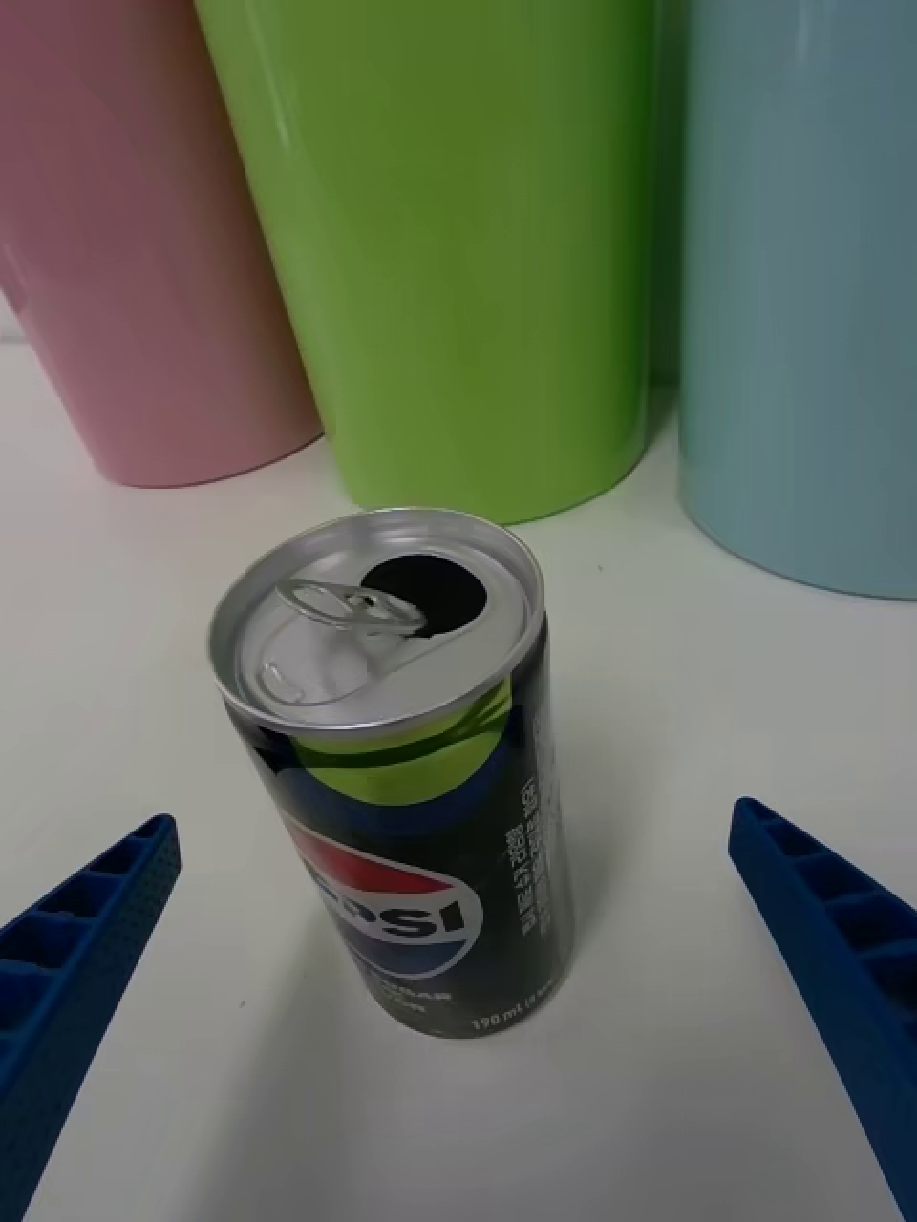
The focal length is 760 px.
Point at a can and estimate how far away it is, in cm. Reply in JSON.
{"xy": [400, 707], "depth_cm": 9.8}
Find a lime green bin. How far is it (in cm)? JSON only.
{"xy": [459, 252], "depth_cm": 23.9}
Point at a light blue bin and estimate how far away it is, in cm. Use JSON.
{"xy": [801, 354], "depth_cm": 21.3}
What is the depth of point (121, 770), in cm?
23.7
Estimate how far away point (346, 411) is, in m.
0.30
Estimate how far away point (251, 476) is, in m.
0.38
